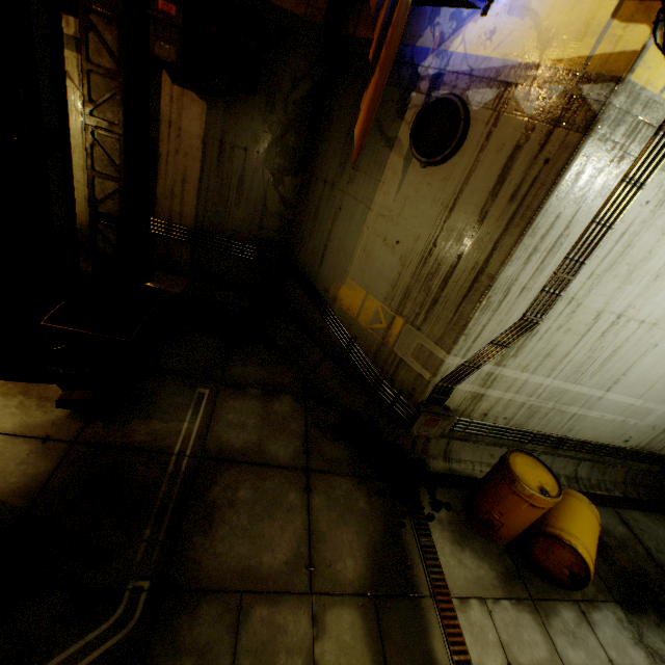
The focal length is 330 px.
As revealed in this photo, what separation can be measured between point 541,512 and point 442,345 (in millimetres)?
2554

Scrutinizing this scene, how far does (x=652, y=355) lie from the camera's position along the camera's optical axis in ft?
16.7

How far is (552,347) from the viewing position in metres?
4.83

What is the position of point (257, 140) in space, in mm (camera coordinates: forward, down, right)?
(6051, -3489, -1371)

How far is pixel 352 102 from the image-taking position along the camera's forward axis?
17.5 ft

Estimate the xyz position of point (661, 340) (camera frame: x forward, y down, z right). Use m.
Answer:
(4.94, 0.12, 4.88)

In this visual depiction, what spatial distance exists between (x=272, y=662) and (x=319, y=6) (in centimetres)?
836

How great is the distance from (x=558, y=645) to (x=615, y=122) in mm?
5869

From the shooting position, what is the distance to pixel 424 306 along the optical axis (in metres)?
4.91

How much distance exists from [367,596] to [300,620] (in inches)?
31.8

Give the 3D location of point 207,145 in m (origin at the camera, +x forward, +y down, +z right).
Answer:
(6.03, -3.38, -2.27)

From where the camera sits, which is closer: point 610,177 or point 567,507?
point 610,177

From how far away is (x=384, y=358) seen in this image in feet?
18.3

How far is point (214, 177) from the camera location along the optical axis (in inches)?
249

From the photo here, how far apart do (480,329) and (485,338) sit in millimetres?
181

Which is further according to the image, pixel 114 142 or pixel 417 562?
pixel 114 142

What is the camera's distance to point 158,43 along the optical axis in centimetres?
495

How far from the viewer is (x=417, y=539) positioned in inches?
178

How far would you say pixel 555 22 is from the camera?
11.1ft

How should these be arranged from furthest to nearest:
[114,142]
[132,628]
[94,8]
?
[114,142]
[94,8]
[132,628]

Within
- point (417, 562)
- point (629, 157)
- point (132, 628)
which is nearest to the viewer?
point (132, 628)

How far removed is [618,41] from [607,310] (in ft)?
9.89

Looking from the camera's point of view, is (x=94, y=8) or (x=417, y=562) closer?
(x=417, y=562)
